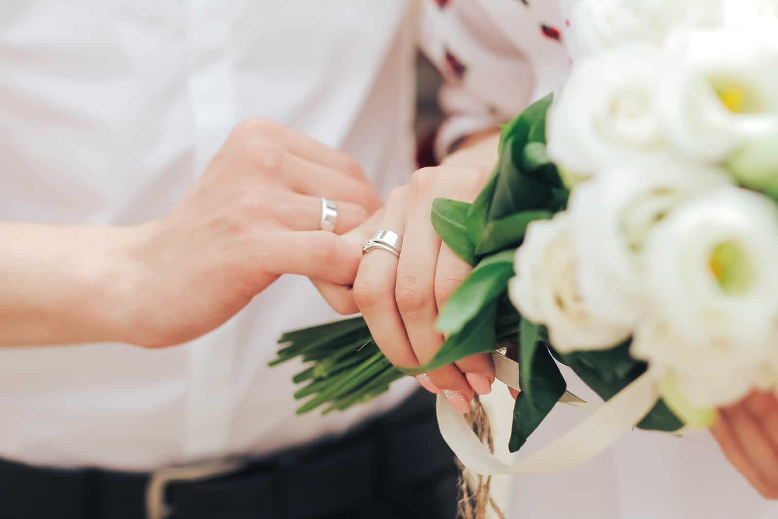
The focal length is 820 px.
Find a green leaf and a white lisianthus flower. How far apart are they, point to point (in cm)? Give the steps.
Green leaf: at (617, 378), depth: about 41.0 cm
White lisianthus flower: at (627, 228), depth: about 33.1 cm
Difference across the image: about 7.4 cm
Depth difference = 41.0 - 33.1 = 7.9 cm
Distance = sqrt(difference across the image^2 + depth difference^2) = sqrt(7.4^2 + 7.9^2) = 10.8 cm
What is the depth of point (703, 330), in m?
0.316
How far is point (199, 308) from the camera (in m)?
0.580
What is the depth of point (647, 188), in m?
0.329
